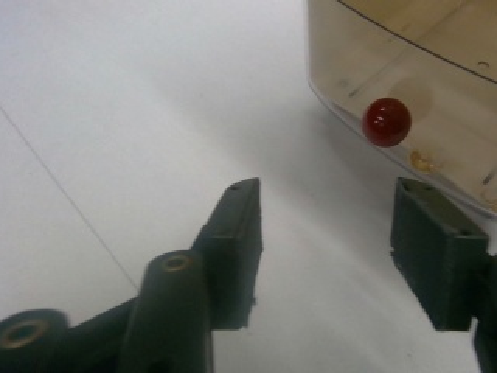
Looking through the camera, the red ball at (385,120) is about 12 centimeters away.
